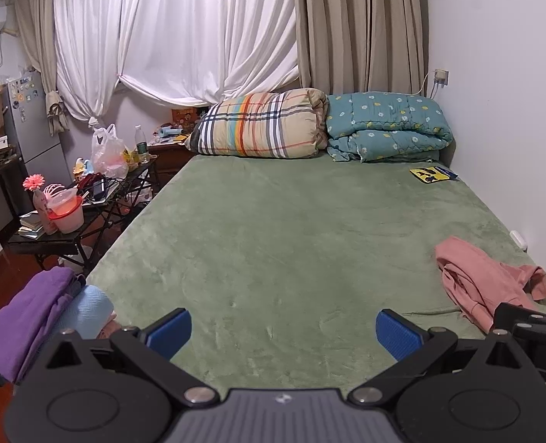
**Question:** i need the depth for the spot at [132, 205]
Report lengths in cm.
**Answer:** 139.1 cm

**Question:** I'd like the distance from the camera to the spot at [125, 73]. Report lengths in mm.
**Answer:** 1833 mm

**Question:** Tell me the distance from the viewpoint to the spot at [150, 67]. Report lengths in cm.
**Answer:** 181.0 cm

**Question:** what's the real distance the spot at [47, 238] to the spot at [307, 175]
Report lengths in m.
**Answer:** 1.157 m

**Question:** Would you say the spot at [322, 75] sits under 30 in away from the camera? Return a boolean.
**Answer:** false

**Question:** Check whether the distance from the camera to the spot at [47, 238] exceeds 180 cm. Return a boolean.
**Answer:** false

